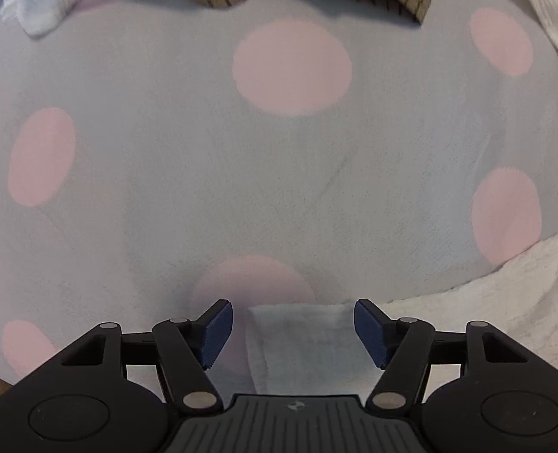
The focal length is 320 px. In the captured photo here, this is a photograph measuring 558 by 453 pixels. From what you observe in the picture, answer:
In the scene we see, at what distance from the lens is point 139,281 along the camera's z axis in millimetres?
176

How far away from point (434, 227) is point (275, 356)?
0.12 m

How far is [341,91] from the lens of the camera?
18.4 centimetres

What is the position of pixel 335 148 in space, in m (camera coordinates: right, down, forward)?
(0.033, -0.046, 0.182)

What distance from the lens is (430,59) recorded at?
18.7 centimetres

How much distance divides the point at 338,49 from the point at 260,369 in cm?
20.7

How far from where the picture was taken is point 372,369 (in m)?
0.18

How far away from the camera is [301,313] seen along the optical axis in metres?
0.18

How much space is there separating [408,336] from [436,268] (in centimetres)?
11.3

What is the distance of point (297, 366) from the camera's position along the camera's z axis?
0.18 metres

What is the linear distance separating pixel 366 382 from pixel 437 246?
0.10 m

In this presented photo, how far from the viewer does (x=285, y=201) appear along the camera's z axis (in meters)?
0.18

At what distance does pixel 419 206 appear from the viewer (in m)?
0.18

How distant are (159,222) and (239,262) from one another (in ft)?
0.17

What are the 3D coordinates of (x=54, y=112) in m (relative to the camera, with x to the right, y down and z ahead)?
(-0.162, -0.081, 0.178)

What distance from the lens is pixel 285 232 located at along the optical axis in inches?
7.09

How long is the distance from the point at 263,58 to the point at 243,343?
0.17 m

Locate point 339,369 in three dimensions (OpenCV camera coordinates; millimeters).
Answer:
(36, 87, 180)
